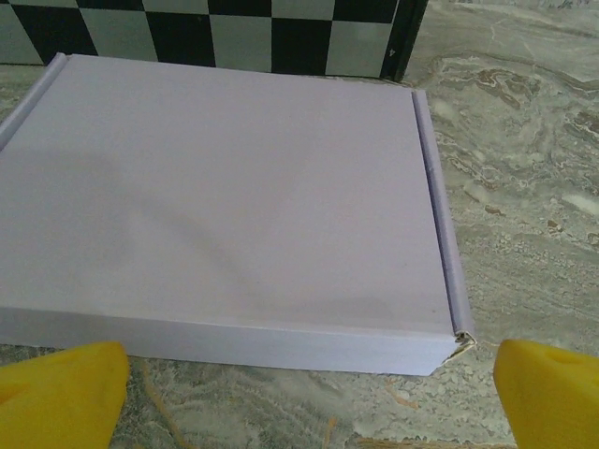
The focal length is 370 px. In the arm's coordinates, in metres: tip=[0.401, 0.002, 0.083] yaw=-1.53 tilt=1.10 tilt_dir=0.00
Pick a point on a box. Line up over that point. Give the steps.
Box: pixel (235, 196)
Spot straight below the gripper: (296, 412)
Error right in the image ≈ -0.029 m
Error up in the image ≈ 0.073 m
Image right, in the arm's axes = (cos(yaw), sin(yaw)) = (cos(-1.53), sin(-1.53)) = (0.041, -0.999)
Image up, in the arm's axes = (-sin(yaw), cos(yaw)) = (0.999, 0.041)
Move = error right · image right + error up · image up = -0.029 · (0.041, -0.999) + 0.073 · (0.999, 0.041) = (0.072, 0.032) m
Goal = tip + move = (0.401, 0.002) + (0.072, 0.032) = (0.473, 0.034) m
Length of the move = √(0.072² + 0.032²) = 0.079 m
Lined up before the move (within 0.02 m)? 0.079 ≥ 0.02, so no
